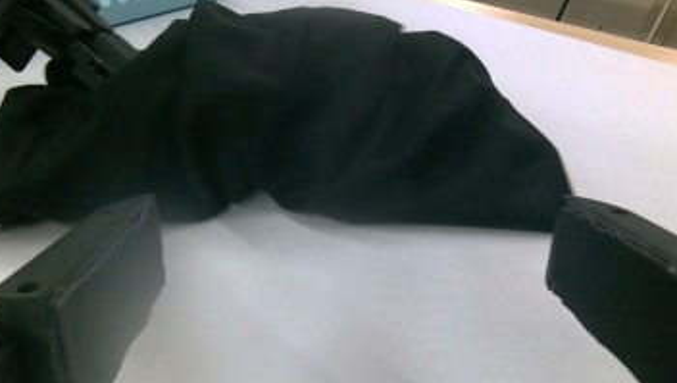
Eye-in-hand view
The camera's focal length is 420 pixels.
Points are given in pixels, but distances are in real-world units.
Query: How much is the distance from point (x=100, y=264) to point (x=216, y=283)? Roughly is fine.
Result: about 10 cm
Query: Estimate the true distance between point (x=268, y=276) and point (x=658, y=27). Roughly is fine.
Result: about 145 cm
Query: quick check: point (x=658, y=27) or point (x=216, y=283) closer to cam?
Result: point (x=216, y=283)
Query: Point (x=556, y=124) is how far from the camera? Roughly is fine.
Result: about 26 cm
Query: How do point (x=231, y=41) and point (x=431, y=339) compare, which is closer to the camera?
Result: point (x=431, y=339)
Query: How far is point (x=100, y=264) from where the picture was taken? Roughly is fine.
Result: about 7 cm
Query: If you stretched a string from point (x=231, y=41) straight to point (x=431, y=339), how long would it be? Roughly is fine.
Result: about 14 cm
